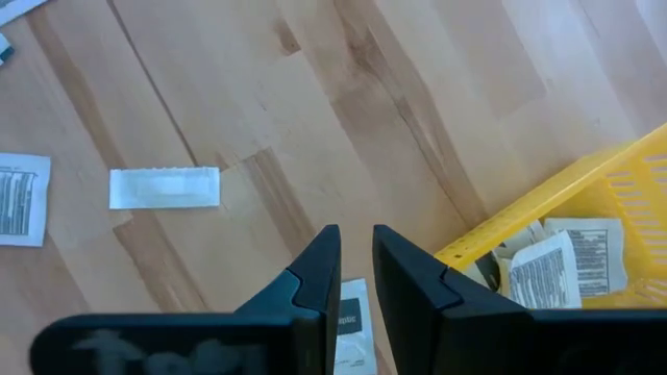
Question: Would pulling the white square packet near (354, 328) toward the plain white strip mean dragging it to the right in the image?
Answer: No.

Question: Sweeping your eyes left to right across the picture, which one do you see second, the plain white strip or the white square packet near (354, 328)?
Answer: The white square packet.

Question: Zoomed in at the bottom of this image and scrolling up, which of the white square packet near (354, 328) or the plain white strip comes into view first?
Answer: The white square packet.

